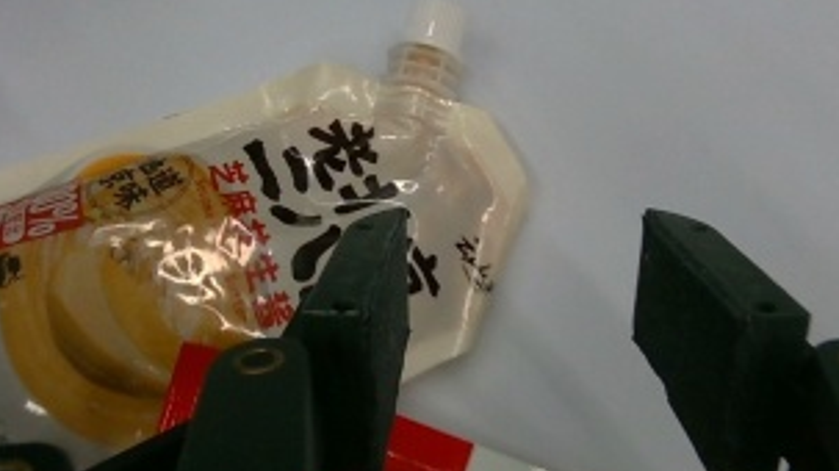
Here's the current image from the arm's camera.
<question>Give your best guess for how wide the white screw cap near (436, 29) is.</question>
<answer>0.015 m</answer>
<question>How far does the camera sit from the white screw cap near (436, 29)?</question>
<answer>0.168 m</answer>
